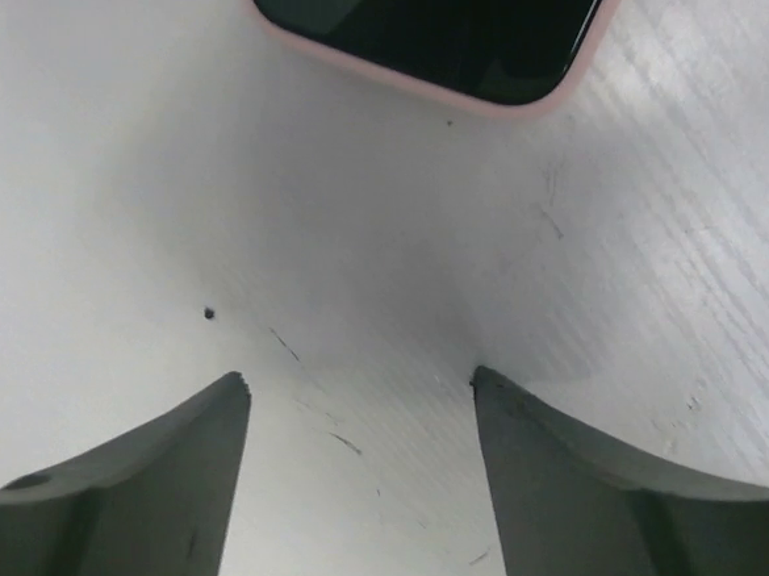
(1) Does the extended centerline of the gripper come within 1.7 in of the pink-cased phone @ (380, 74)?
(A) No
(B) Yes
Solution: (A)
